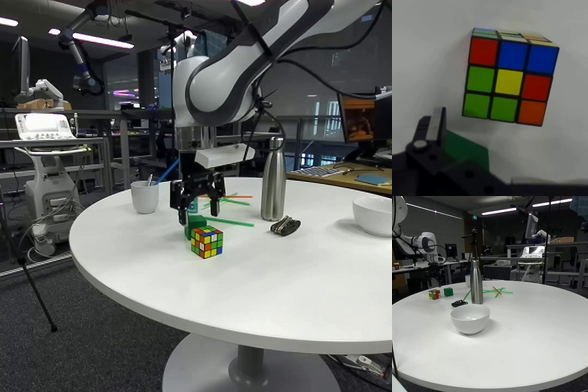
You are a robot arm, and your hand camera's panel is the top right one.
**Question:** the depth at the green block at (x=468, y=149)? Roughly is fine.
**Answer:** 9 inches

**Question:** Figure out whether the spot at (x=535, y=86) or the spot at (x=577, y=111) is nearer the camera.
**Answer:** the spot at (x=535, y=86)

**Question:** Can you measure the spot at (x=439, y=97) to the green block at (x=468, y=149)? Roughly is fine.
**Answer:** 2 inches

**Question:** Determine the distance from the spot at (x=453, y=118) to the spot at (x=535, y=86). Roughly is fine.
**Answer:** 4 inches

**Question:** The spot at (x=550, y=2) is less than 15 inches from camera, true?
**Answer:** yep

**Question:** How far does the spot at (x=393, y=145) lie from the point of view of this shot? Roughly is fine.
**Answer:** 10 inches

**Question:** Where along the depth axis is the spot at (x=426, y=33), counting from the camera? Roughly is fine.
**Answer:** 8 inches

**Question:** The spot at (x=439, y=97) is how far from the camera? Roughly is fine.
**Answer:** 9 inches

